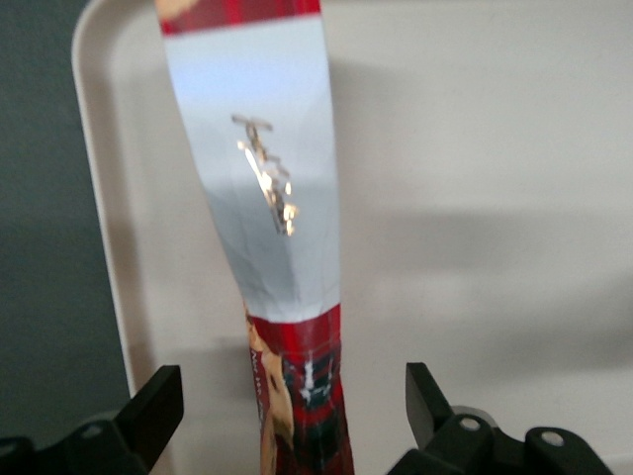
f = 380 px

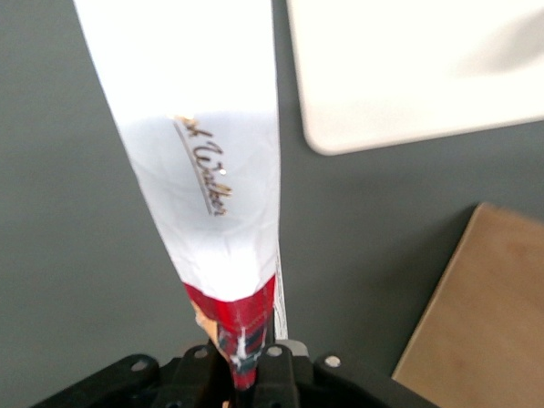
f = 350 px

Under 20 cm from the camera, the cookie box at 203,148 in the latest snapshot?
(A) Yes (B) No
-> A
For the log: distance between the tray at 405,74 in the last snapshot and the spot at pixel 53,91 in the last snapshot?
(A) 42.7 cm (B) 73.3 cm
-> A
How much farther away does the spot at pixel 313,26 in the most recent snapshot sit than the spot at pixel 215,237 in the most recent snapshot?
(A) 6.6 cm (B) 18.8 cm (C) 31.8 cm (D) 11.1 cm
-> C
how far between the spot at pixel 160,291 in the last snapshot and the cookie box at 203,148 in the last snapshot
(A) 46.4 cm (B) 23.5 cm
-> A
